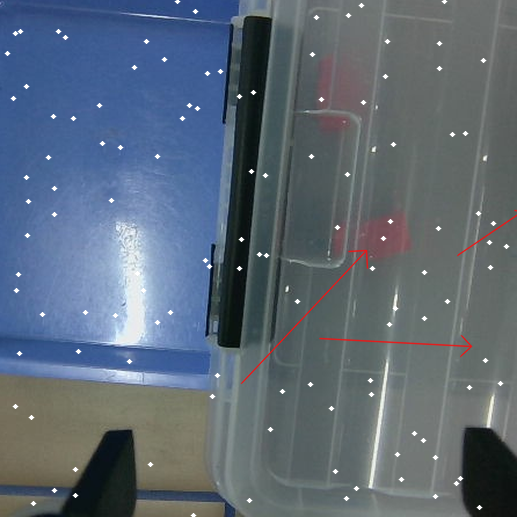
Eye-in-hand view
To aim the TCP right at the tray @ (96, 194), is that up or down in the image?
up
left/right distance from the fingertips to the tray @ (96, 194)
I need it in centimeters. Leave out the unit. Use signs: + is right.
-15.3
